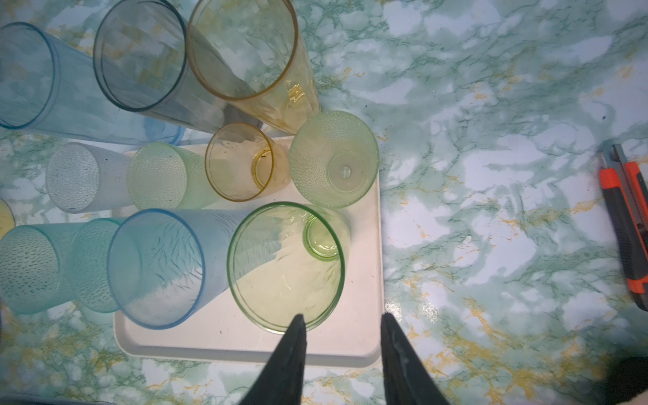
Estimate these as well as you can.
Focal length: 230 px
Q1. Along the approach axis only, how far from the fingertips to the tray at (217, 335)? Use inches. Digits only.
A1. 5.4

Q2. Which direction and how far sideways to align the fingertips with the tray at (217, 335)? Use inches.
A2. left: 6.7

